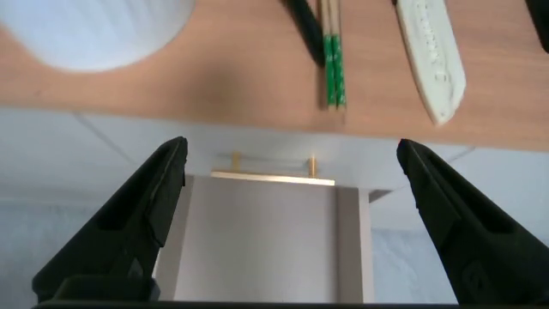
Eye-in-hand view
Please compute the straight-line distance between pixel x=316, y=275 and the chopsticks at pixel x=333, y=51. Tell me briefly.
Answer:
Looks like 47.4 centimeters.
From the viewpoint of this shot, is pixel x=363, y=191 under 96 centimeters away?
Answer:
yep
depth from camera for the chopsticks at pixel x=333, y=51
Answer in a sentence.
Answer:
It's 26.6 centimeters away.
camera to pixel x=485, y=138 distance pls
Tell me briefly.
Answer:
Maybe 26.6 centimeters.
